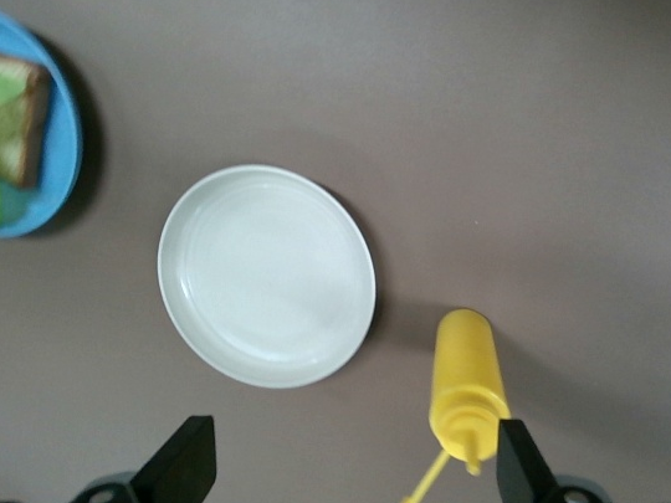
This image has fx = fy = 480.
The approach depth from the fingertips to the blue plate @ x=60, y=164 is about 293 mm.
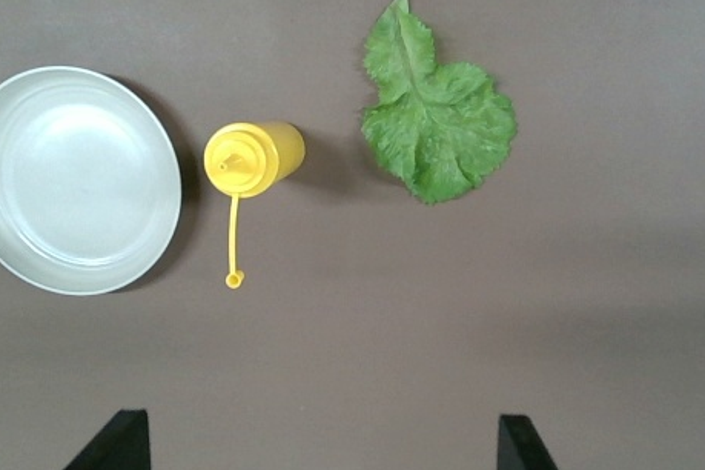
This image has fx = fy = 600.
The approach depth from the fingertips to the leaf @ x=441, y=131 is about 339 mm.
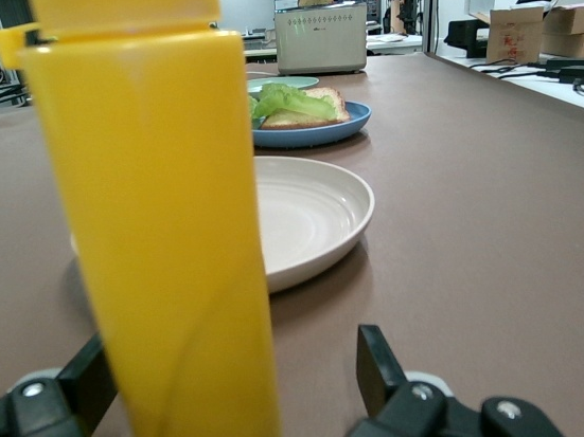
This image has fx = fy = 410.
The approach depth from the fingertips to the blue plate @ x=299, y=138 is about 306 mm.
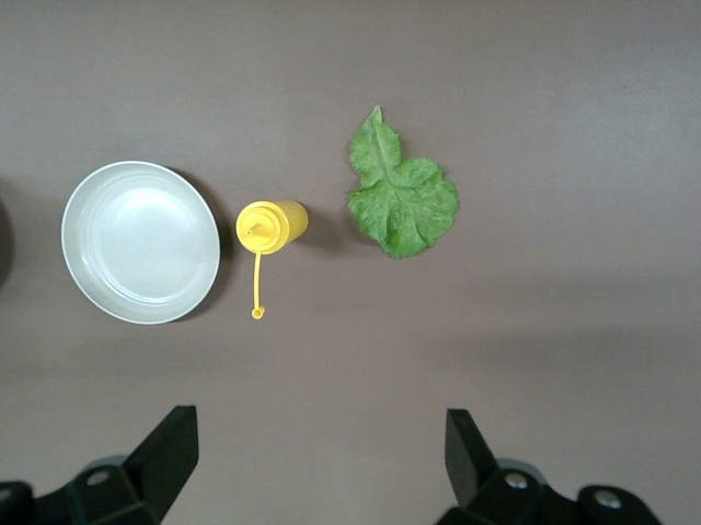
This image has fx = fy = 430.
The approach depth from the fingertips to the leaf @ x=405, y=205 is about 339 mm.
